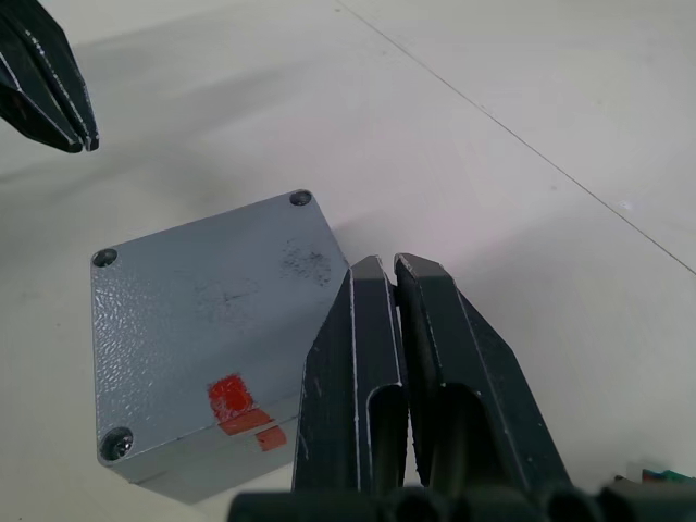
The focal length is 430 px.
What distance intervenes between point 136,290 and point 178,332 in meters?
0.022

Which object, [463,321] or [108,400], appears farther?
[108,400]

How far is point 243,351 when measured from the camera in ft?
0.399

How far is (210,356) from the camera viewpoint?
0.398 feet

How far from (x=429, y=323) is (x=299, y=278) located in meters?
0.073

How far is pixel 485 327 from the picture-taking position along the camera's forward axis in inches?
2.74

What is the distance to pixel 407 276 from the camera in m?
0.081

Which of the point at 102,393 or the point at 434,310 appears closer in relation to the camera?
the point at 434,310

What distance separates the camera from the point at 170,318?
0.129 m

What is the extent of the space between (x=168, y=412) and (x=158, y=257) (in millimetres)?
53

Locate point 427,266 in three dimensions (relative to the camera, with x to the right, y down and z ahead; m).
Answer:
(0.016, 0.002, 0.082)

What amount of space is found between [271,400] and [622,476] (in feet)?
0.469

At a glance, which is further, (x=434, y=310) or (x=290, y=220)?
(x=290, y=220)

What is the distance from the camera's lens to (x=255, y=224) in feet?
0.495

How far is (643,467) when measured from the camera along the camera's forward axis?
16.4 cm

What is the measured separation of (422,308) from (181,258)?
0.099 meters

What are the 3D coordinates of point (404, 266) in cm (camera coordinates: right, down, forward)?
(1.1, 0.2, 8.5)

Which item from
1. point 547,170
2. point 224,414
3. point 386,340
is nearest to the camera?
point 386,340

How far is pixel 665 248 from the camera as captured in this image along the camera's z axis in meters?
0.231

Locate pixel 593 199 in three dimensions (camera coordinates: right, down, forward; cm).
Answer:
(14.8, -3.3, 25.4)

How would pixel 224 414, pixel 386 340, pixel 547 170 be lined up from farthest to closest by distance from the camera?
1. pixel 547 170
2. pixel 224 414
3. pixel 386 340

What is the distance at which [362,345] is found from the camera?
0.066 metres

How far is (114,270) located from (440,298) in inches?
4.53
